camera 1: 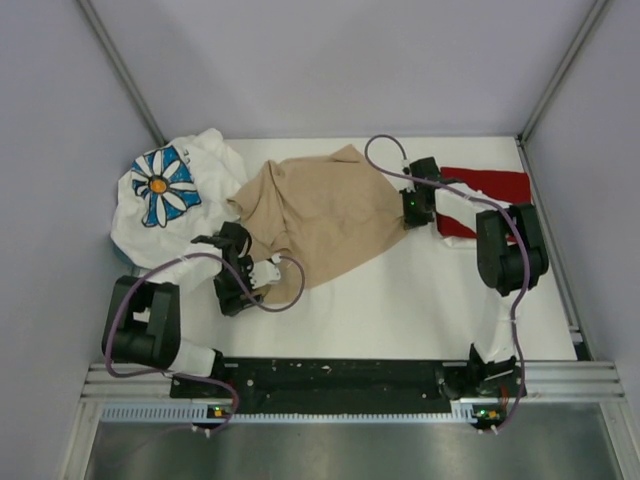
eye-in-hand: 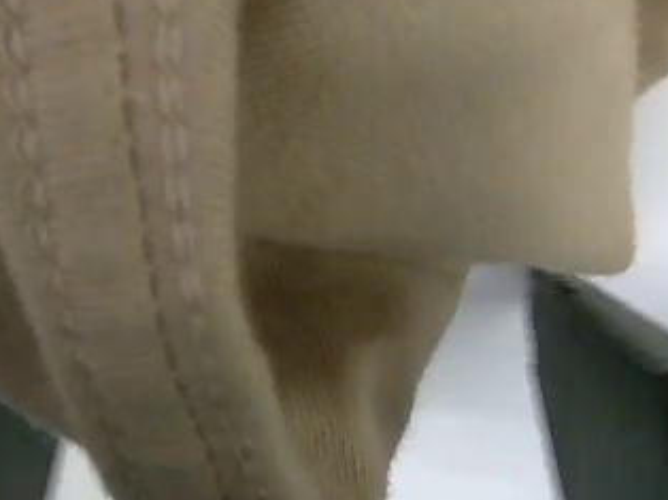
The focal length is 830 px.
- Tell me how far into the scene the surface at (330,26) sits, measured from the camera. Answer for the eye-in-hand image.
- roughly 7.2 centimetres
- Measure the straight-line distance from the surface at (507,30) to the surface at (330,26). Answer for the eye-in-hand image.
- roughly 1.6 centimetres
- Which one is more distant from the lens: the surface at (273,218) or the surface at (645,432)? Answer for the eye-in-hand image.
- the surface at (645,432)
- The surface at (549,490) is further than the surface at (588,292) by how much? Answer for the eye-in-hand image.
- roughly 9.5 centimetres
